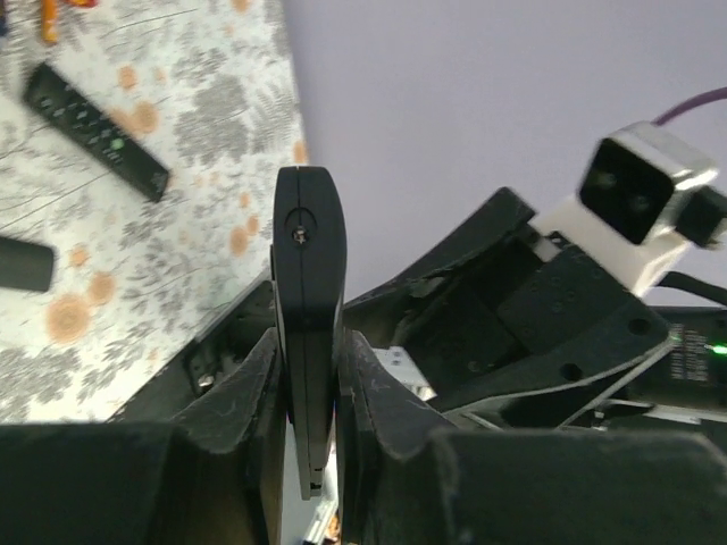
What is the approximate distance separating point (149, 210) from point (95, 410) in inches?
7.77

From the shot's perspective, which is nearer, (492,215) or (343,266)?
(343,266)

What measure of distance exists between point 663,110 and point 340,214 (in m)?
0.686

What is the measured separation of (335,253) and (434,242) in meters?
0.745

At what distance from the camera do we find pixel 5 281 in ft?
1.102

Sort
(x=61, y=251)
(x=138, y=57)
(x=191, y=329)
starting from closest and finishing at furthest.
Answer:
(x=61, y=251), (x=138, y=57), (x=191, y=329)

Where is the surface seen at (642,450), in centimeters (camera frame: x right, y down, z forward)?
(1.9, 1.2, 3.4)

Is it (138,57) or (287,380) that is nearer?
(287,380)

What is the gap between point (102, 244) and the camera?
0.423 m

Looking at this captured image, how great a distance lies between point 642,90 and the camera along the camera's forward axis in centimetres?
63.4

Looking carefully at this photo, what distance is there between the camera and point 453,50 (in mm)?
682

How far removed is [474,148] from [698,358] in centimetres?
52.7

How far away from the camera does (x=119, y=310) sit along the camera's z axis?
1.463ft

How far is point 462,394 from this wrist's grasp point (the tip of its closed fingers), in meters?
0.072

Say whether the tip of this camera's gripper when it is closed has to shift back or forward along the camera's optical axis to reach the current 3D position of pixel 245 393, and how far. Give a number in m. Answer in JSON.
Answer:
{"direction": "back", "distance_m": 0.059}

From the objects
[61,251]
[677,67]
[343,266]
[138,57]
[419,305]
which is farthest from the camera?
[677,67]

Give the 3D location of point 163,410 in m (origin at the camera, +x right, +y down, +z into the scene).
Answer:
(-0.215, 0.148, 0.504)

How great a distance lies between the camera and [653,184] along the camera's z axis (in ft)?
0.715

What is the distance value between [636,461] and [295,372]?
0.077 metres

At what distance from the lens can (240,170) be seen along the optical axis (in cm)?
62.1

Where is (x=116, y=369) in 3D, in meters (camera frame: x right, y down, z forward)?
(-0.236, 0.093, 0.445)

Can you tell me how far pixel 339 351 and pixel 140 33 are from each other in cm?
46.6

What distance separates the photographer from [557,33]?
0.635 meters

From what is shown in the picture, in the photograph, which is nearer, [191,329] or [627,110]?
[191,329]

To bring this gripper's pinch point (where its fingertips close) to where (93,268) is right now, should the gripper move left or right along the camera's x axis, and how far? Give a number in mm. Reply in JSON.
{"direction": "left", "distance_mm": 225}

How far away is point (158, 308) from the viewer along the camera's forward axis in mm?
494

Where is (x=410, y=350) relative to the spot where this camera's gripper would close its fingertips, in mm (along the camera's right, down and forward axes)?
(39, 21, 116)
